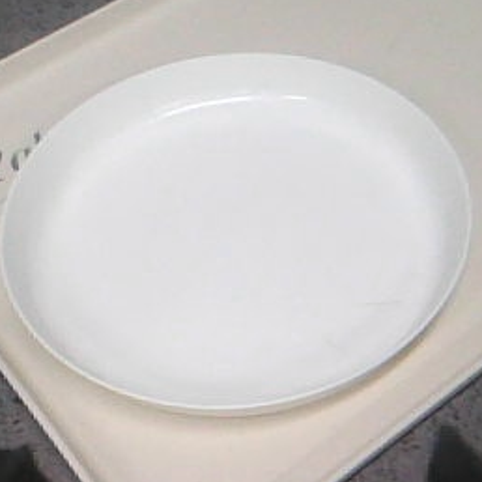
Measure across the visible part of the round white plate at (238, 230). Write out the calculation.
Physical span ≈ 18.3 cm
Edge pixels: (0, 234), (467, 234)
Span in the image = 467 - 0 = 467 px
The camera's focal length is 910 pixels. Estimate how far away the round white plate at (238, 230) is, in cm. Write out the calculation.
Depth = focal length · physical span / span in the image = 910 · 18.3 / 467 = 35.7 cm
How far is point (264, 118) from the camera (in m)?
0.414
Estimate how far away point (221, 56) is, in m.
0.417
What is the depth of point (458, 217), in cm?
35.8
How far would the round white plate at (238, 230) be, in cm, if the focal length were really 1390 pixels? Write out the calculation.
Depth = focal length · physical span / span in the image = 1390 · 18.3 / 467 = 54.5 cm
